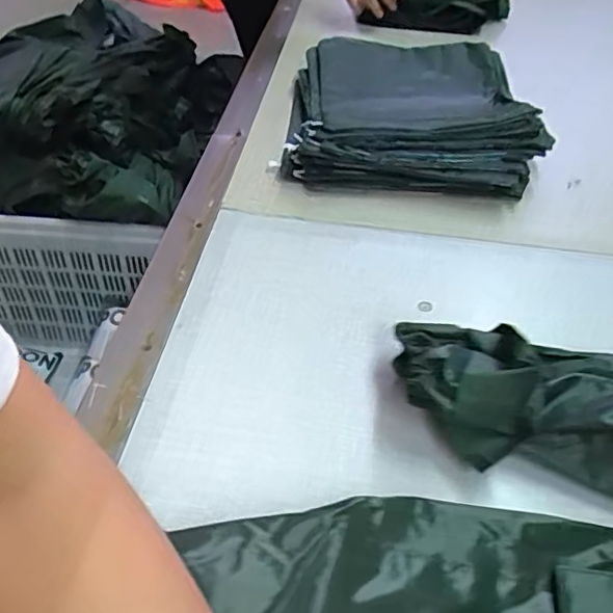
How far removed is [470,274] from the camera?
61.1cm

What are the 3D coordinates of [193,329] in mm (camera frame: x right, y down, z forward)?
(-106, 22, 548)

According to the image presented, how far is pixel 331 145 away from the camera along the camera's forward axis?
0.694 metres

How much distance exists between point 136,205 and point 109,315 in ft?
0.853

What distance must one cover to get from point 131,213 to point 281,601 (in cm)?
105.8

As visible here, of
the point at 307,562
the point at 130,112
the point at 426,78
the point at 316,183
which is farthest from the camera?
the point at 130,112

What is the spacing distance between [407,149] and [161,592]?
0.582 m

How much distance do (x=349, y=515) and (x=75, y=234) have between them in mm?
1109

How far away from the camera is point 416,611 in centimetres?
36.4

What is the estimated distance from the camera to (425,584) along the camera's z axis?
1.232 feet

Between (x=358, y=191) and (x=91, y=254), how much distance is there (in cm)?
81.7

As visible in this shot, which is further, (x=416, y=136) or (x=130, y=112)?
(x=130, y=112)

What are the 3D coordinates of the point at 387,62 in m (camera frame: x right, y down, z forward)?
(0.119, -0.359, 0.862)

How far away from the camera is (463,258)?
63.4 cm

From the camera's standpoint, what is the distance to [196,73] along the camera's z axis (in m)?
1.536

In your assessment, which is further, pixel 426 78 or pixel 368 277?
pixel 426 78

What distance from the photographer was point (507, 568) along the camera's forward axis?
0.392 m

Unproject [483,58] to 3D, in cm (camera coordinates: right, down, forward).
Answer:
(28.2, -39.4, 93.0)

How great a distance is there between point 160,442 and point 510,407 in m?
0.266

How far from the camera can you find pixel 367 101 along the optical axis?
834 millimetres

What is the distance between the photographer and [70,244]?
1.310 meters

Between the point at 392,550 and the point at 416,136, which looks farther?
the point at 416,136

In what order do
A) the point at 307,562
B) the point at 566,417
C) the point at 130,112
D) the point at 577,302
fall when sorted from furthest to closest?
1. the point at 130,112
2. the point at 577,302
3. the point at 566,417
4. the point at 307,562
